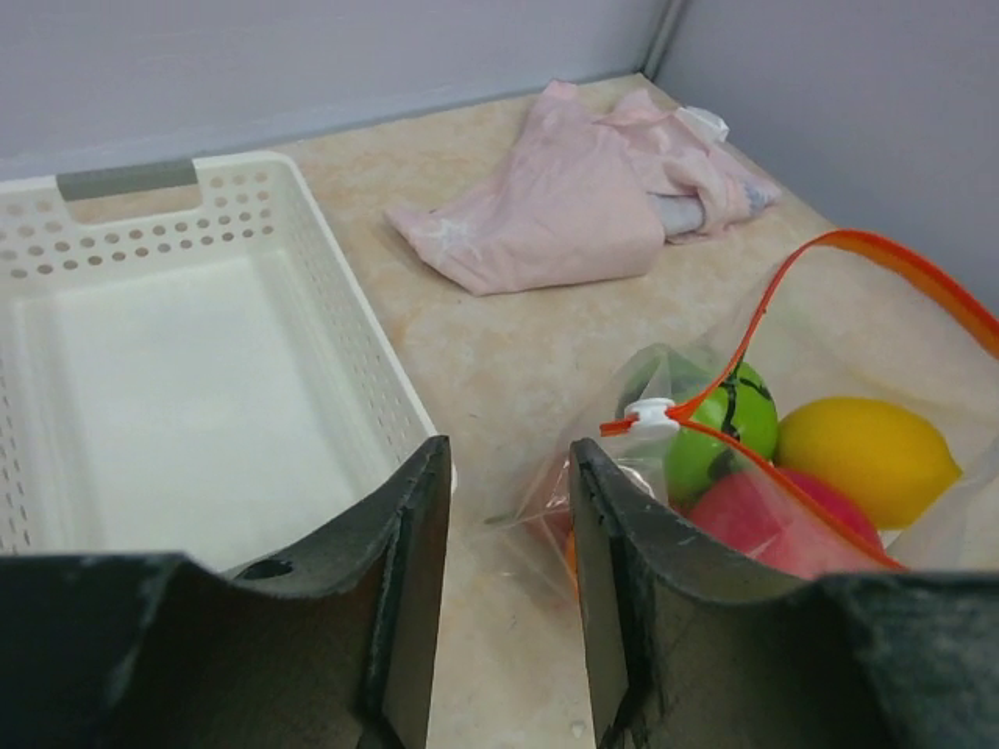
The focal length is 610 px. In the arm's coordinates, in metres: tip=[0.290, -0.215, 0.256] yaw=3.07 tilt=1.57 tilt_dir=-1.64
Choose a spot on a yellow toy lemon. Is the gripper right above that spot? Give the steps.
Yellow toy lemon: at (876, 451)
Where the gripper would land: (430, 688)
Offset right in the image ≈ 0.192 m
Offset up in the image ≈ 0.078 m
Image right, in the arm's axes = (cos(yaw), sin(yaw)) = (cos(3.07), sin(3.07)) = (-0.997, 0.072)
Image up, in the arm's axes = (-sin(yaw), cos(yaw)) = (-0.072, -0.997)
Move = offset right × image right + offset up × image up = 0.192 × (-0.997, 0.072) + 0.078 × (-0.072, -0.997) = (-0.197, -0.064) m
Target = tip + move = (0.290, -0.215) + (-0.197, -0.064) = (0.093, -0.279) m
Distance to move = √((-0.197)² + (-0.064)²) = 0.207 m
Lined up (within 0.02 m)? 0.207 ≥ 0.02, so no
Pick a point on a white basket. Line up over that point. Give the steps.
White basket: at (206, 390)
Where the gripper would land: (430, 688)
Offset right in the image ≈ -0.164 m
Offset up in the image ≈ 0.168 m
Image right, in the arm's axes = (cos(yaw), sin(yaw)) = (cos(3.07), sin(3.07)) = (-0.997, 0.072)
Image up, in the arm's axes = (-sin(yaw), cos(yaw)) = (-0.072, -0.997)
Move = offset right × image right + offset up × image up = -0.164 × (-0.997, 0.072) + 0.168 × (-0.072, -0.997) = (0.151, -0.179) m
Target = tip + move = (0.290, -0.215) + (0.151, -0.179) = (0.441, -0.394) m
Distance to move = √(0.151² + (-0.179)²) = 0.234 m
Lined up before the move (within 0.02 m)? 0.234 ≥ 0.02, so no
